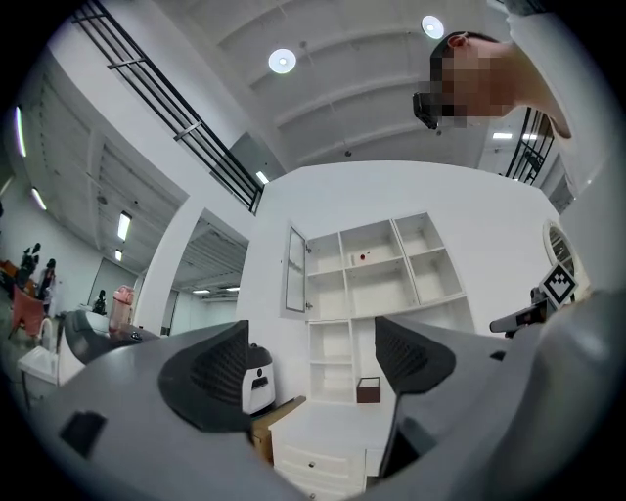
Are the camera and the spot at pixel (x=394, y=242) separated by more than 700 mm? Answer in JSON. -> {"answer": true}
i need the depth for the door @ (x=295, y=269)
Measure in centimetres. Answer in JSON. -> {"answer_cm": 95}
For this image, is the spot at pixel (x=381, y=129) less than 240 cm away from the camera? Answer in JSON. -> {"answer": false}
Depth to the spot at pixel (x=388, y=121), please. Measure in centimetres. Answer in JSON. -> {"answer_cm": 329}
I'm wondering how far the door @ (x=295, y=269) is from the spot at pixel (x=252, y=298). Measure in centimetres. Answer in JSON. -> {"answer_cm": 87}
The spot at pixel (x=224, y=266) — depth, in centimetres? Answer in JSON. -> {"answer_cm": 317}
